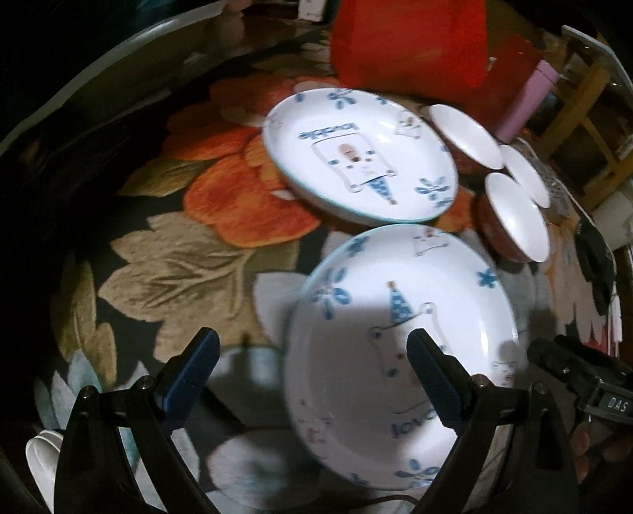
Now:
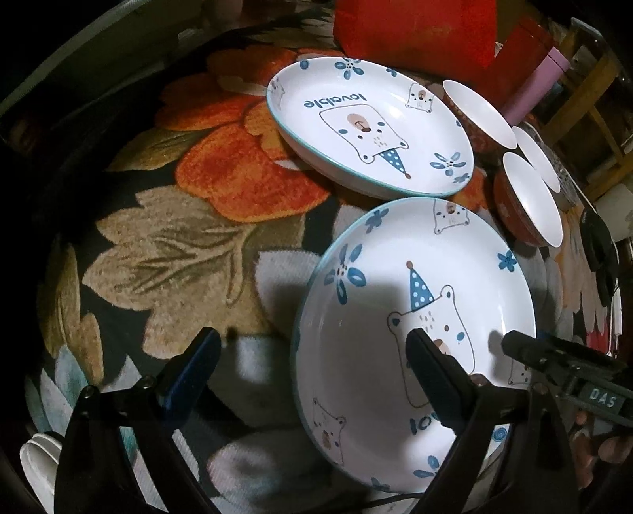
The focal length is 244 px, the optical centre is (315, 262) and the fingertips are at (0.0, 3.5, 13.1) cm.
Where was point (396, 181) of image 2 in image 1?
[379, 210]
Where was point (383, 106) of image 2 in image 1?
[374, 134]
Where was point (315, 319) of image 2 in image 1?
[303, 332]
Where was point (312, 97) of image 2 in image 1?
[306, 129]
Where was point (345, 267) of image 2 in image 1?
[330, 288]
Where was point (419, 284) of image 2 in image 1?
[401, 302]
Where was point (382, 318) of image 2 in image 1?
[364, 332]
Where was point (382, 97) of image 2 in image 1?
[372, 125]
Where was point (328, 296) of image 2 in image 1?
[315, 313]
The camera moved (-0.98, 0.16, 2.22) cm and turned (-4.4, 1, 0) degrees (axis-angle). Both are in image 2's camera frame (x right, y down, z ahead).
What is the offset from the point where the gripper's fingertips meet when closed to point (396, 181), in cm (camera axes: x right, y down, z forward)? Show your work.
Same point in image 1: (379, 210)
Lens distortion: too large to triangulate
Estimated depth ≈ 17.9 cm
Right of the camera ≈ 6.5 cm
Down from the camera ≈ -6.5 cm
Offset = (right, down, depth) − fingertips = (6.5, -6.5, 17.9) − (0.0, 3.5, 13.1) = (6.5, -10.0, 4.8) cm
Between the fingers? no
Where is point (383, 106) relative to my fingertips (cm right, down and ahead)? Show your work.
Same point in image 1: (374, 134)
Lens distortion: too large to triangulate
Estimated depth ≈ 21.4 cm
Right of the camera ≈ 7.3 cm
Down from the camera ≈ -16.8 cm
Offset = (right, down, depth) − fingertips = (7.3, -16.8, 21.4) − (0.0, 3.5, 13.1) = (7.3, -20.3, 8.3) cm
Between the fingers? no
